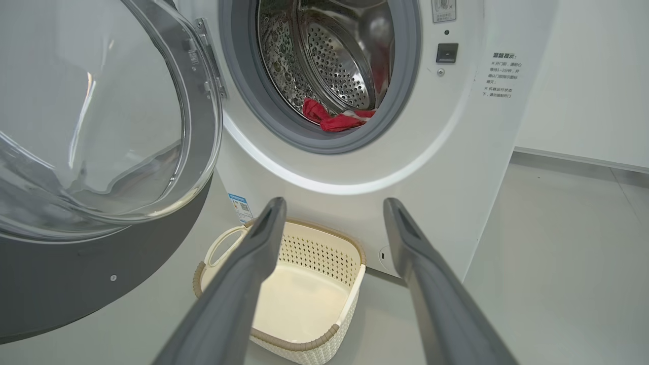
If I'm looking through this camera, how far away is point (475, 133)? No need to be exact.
About 11 inches.
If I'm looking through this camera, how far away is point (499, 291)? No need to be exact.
About 20 inches.
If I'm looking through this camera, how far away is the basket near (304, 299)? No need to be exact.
About 20 inches.
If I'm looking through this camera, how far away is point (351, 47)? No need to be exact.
About 26 inches.
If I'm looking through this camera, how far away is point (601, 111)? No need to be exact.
About 25 inches.
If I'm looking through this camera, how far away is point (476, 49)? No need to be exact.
About 10 inches.
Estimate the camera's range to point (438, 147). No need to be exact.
About 13 inches.
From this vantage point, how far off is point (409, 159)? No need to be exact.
About 14 inches.
